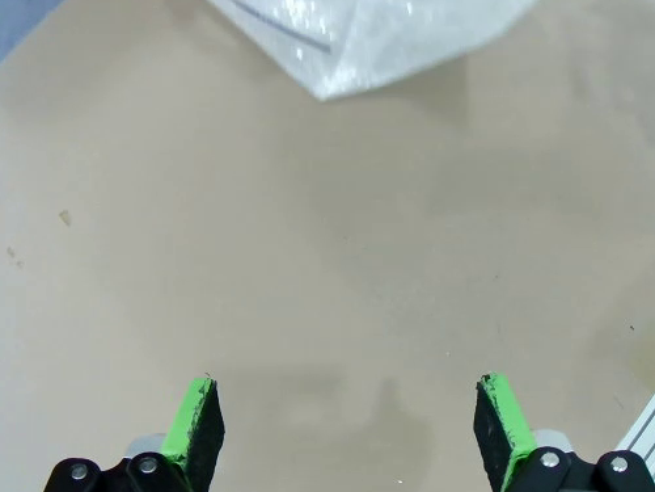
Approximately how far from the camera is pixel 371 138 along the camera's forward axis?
12.95 inches

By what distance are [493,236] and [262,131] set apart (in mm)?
179

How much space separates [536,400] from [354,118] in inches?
9.33

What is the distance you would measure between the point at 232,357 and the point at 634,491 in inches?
10.31

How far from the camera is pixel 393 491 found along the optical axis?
0.937 ft

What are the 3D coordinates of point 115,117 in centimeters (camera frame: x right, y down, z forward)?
(-16.6, -9.9, 33.8)

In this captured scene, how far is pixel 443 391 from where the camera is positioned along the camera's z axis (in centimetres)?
29.7

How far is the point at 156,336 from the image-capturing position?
307mm

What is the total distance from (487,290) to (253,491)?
0.685ft

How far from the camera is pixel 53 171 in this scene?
33.0 cm

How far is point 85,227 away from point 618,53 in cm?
47.1

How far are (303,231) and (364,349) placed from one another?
8.8 cm

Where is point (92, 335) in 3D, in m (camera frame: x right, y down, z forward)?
(-0.168, 0.063, 0.307)

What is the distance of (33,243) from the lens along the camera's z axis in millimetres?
319

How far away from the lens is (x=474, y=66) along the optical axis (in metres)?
0.340

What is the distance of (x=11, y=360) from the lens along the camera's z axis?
0.301 meters

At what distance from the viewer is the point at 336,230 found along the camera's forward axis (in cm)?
31.8

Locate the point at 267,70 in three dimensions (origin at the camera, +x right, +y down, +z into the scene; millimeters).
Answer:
(-46, -131, 339)
